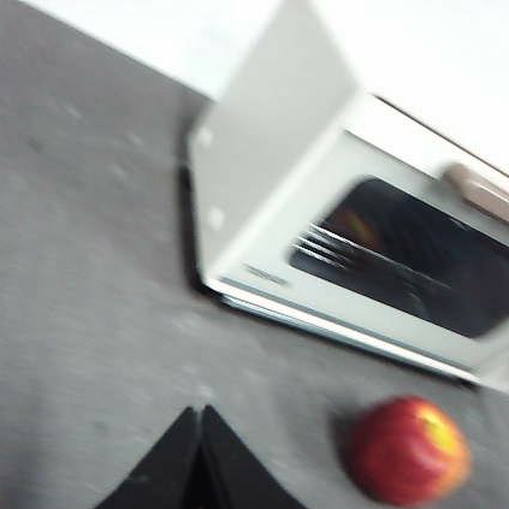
left or right for the handle located at (484, 195)
Answer:
Hmm, right.
Could you tell me the side and height adjustment to line the gripper up with the apple located at (409, 457)?
Answer:
Correction is 137 mm to the right and 160 mm down.
How far forward of the tool tip is the handle located at (484, 195), along the tool axis?
Answer:
221 mm.
From the fingertips, how far forward (along the gripper axis) is the apple located at (409, 457)?
Answer:
195 mm ahead.
